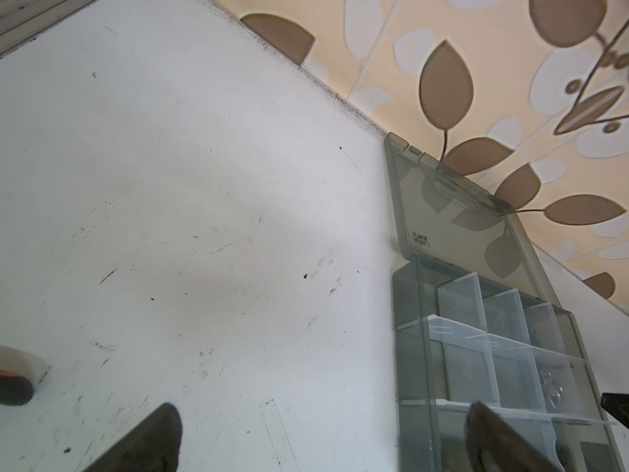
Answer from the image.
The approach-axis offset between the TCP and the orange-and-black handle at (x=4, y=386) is 4.2 centimetres.
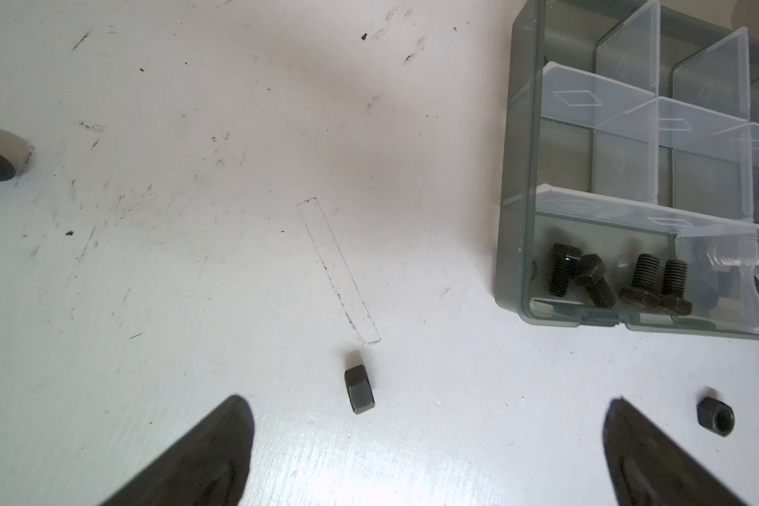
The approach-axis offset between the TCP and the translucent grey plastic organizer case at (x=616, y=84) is 15.4 centimetres.
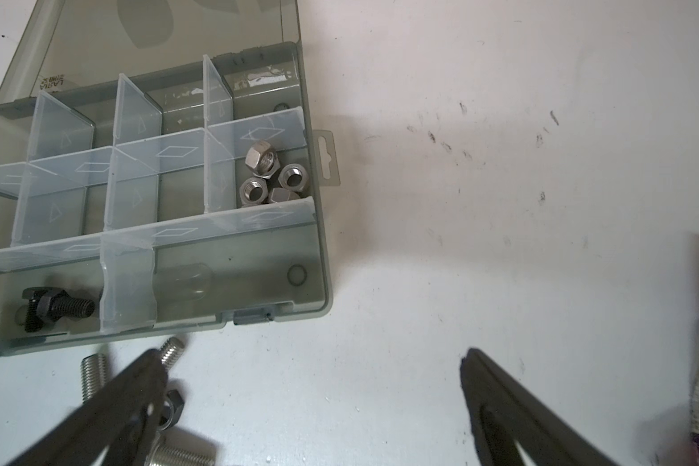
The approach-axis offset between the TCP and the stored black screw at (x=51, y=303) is 11.8 centimetres.
